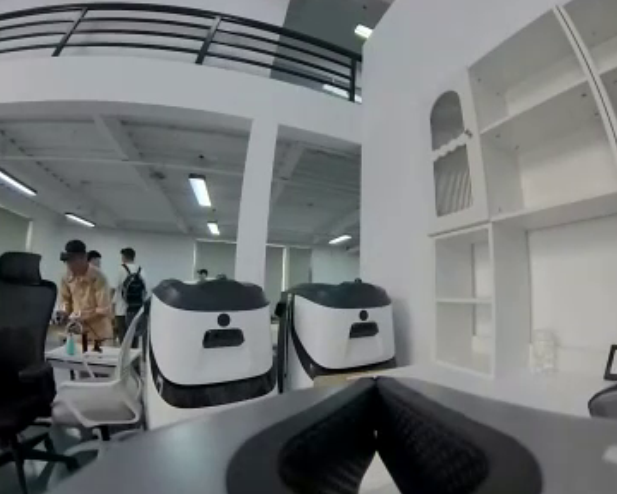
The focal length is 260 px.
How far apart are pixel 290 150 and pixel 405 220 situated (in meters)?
1.731

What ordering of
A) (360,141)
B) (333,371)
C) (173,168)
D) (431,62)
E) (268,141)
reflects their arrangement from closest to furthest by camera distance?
1. (333,371)
2. (431,62)
3. (268,141)
4. (360,141)
5. (173,168)

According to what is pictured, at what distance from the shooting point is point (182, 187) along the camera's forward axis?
3968 mm

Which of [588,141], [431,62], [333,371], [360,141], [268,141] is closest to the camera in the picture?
[588,141]

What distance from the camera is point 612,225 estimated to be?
0.434 meters

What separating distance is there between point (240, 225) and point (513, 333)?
174.7cm

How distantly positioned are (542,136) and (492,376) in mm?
847

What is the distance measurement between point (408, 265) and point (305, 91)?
5.875 ft

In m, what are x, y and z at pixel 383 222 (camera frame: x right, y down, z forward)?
(0.527, -0.183, 1.800)

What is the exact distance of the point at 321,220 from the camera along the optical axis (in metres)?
5.357

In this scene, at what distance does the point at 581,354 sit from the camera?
0.481 metres

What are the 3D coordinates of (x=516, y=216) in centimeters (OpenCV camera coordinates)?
(60.3, -9.6, 59.9)

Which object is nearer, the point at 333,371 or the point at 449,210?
the point at 449,210

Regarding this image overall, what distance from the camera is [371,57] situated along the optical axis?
2315 millimetres

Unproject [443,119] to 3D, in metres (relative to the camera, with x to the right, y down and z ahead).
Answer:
(0.519, -0.533, 0.893)

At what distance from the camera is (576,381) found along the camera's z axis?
0.427 metres

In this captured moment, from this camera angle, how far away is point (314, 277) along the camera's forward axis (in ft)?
18.590

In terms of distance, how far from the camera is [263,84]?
2.081 meters

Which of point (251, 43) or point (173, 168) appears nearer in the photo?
point (251, 43)

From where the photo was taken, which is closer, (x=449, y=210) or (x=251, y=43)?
(x=449, y=210)

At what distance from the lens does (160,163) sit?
284.7 centimetres

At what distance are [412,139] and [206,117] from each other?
5.330 ft

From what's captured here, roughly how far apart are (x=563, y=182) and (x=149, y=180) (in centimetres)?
404.8
